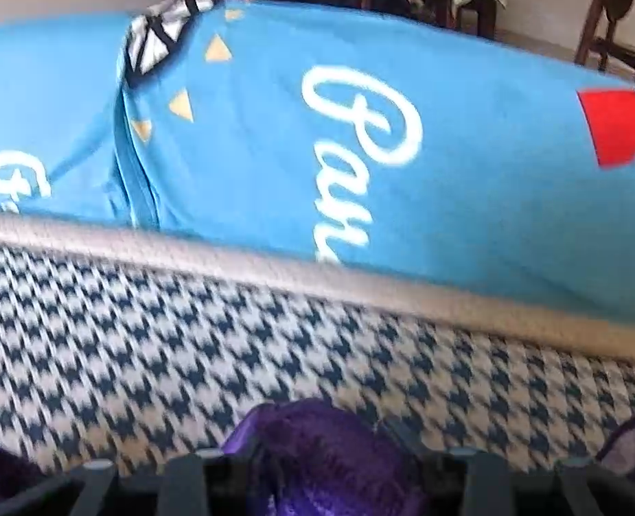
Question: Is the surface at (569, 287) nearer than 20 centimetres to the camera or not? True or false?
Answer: false

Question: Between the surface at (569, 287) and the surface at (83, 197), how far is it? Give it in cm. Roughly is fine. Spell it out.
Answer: thirty-eight centimetres

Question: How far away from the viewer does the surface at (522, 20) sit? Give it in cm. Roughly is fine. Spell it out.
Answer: three hundred twenty-eight centimetres

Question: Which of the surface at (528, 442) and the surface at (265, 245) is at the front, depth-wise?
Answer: the surface at (528, 442)

